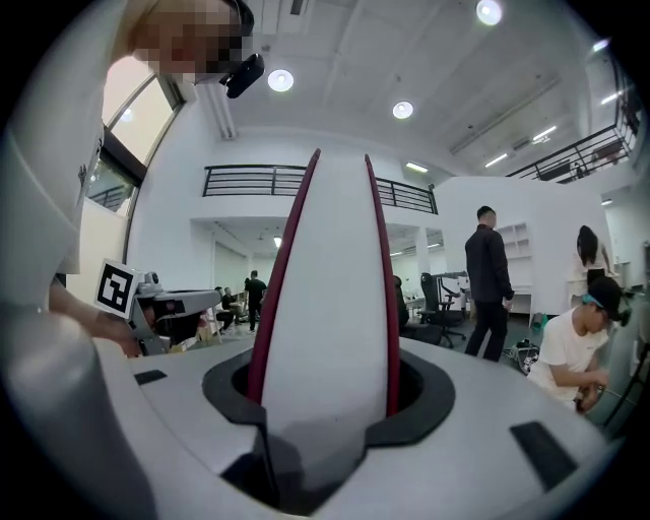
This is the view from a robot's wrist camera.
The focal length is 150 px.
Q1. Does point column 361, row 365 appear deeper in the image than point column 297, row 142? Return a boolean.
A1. false

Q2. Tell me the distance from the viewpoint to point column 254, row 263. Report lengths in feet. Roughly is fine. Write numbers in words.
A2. twenty-three feet

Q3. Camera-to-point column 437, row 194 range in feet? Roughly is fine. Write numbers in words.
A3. thirteen feet

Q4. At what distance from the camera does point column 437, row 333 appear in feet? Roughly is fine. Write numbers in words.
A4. five feet

